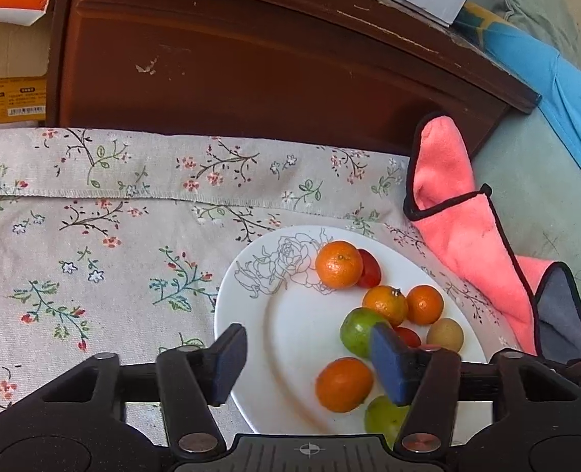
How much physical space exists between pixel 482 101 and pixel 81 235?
38.6 cm

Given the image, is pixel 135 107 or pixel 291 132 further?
pixel 291 132

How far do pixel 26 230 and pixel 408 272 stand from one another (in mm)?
282

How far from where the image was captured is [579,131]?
305 mm

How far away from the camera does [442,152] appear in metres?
0.338

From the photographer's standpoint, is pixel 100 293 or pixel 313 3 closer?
pixel 100 293

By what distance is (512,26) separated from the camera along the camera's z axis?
1.285ft

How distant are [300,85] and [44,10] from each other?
0.236 meters

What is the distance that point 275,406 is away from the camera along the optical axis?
176mm

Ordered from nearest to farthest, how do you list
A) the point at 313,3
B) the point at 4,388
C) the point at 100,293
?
the point at 4,388 < the point at 100,293 < the point at 313,3

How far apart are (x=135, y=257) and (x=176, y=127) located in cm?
11.2

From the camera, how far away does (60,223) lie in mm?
214

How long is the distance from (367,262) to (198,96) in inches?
6.84

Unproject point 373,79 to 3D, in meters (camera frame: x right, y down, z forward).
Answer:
(0.069, -0.131, 0.296)

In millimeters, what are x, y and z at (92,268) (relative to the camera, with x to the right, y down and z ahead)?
(-117, 19, 203)

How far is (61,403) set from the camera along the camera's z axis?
0.066 metres

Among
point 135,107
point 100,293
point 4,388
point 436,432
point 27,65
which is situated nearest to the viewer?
point 436,432

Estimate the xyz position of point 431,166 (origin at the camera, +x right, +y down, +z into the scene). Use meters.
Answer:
(0.137, -0.069, 0.352)

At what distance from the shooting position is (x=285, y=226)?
0.984 ft

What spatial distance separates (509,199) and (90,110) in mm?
435

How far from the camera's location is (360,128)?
0.336 m

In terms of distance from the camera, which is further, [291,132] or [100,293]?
[291,132]

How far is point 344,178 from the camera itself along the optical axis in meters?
0.323
